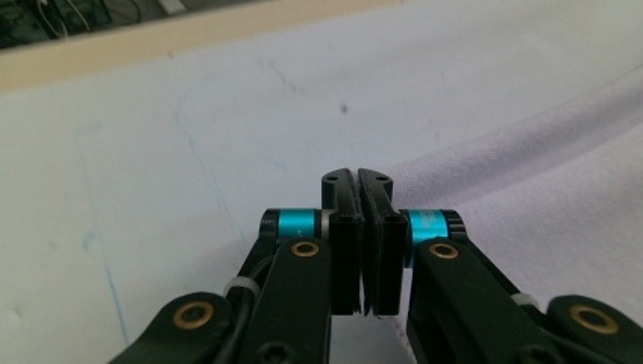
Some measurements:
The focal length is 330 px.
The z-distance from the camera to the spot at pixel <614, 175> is 7.6 in.
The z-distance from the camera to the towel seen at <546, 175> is 7.4 in.
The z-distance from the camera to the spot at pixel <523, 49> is 10.4 in.
